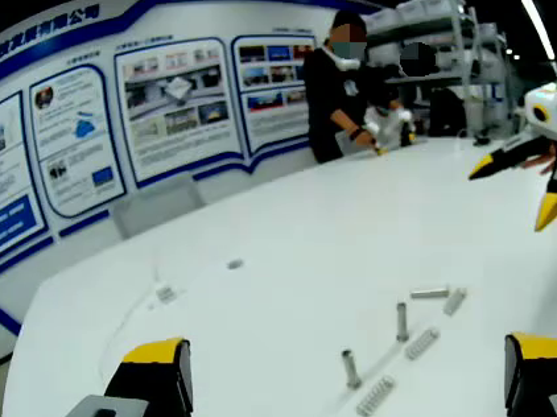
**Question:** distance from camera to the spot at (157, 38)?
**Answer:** 180.3 centimeters

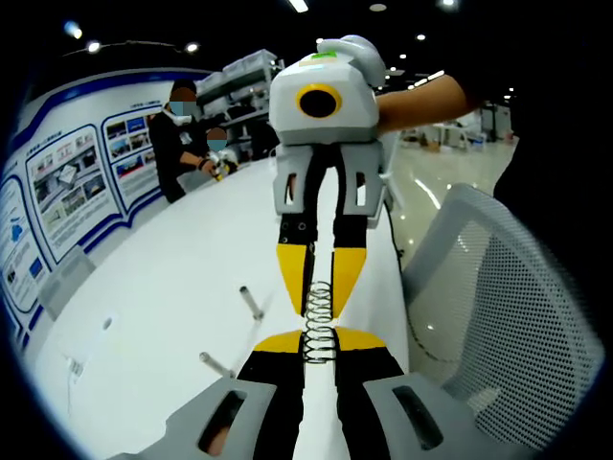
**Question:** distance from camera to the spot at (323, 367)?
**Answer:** 19.2 centimeters

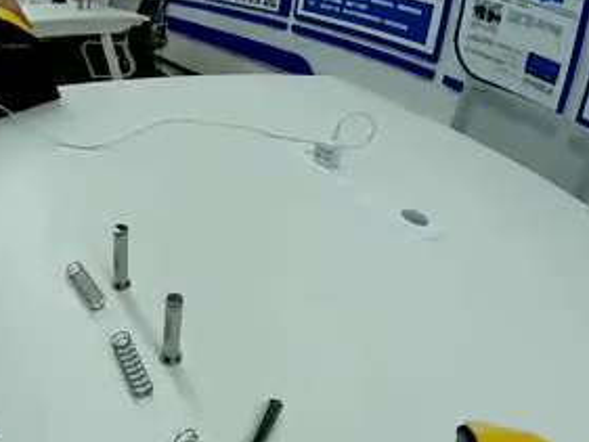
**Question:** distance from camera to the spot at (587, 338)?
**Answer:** 42.9 centimeters

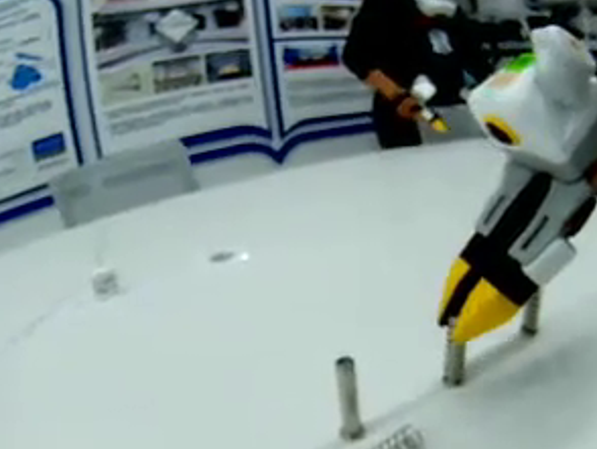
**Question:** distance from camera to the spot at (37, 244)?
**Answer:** 91.7 centimeters

